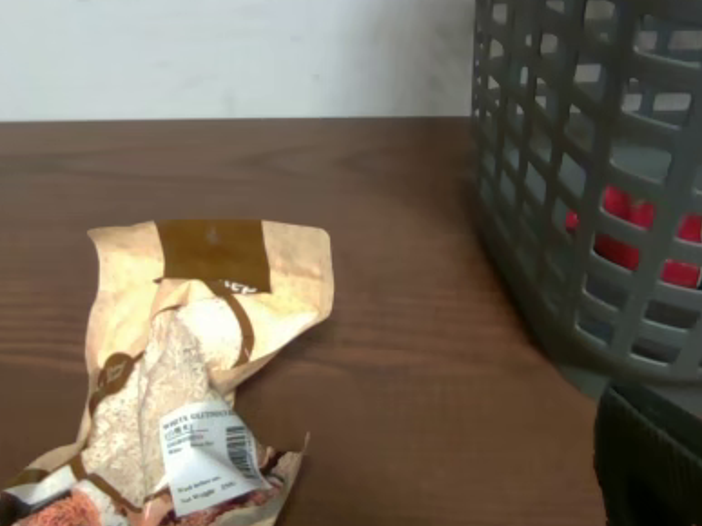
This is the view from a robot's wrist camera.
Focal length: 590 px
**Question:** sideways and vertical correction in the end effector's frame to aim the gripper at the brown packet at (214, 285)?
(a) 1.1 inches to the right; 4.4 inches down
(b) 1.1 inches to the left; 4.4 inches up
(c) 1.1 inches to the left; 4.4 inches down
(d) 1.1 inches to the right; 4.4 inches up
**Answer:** c

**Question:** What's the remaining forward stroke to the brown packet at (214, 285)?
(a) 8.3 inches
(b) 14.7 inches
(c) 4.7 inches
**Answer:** a

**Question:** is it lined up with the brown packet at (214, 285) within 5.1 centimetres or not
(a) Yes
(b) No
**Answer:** b

